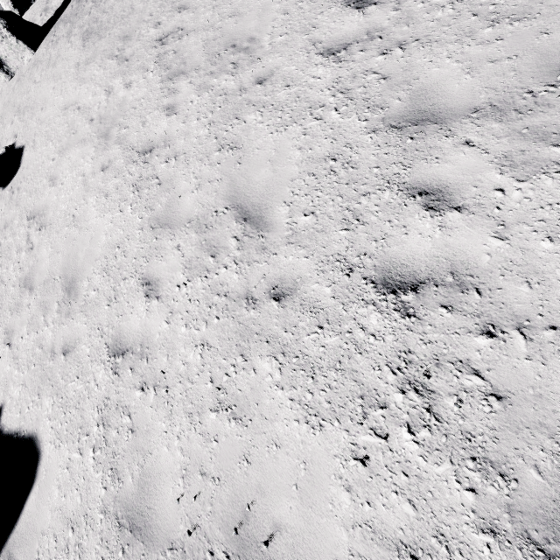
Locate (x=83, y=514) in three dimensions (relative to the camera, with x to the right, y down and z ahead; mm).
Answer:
(-2561, 3051, 3650)

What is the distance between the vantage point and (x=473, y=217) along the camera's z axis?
2.87m

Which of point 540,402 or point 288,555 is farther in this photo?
point 288,555

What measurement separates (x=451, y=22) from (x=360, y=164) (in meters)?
2.49

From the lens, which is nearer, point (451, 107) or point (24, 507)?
point (451, 107)

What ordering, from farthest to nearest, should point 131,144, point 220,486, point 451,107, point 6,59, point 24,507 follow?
point 6,59 → point 131,144 → point 24,507 → point 451,107 → point 220,486

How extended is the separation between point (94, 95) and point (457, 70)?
954 cm

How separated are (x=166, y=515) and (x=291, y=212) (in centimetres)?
392

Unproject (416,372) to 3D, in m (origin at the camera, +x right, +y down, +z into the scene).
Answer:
(1.26, 0.86, 2.60)

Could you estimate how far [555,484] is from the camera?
6.63ft

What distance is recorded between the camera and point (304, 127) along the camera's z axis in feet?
14.0

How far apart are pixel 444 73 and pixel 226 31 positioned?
520cm

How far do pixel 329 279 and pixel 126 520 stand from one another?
376 cm

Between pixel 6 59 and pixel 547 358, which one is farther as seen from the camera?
pixel 6 59

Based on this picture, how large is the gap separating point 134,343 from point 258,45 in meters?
6.06

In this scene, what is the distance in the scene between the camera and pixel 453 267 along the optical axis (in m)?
2.77

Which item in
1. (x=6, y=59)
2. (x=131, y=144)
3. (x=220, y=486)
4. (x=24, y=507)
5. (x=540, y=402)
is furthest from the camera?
(x=6, y=59)

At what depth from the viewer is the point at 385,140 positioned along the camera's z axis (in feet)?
11.8

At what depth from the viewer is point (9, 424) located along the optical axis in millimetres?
4973

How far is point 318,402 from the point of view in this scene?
2.87m

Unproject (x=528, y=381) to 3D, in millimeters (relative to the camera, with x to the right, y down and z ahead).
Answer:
(2018, 826, 2270)

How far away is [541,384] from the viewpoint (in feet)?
7.34

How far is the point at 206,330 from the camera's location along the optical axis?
12.3ft
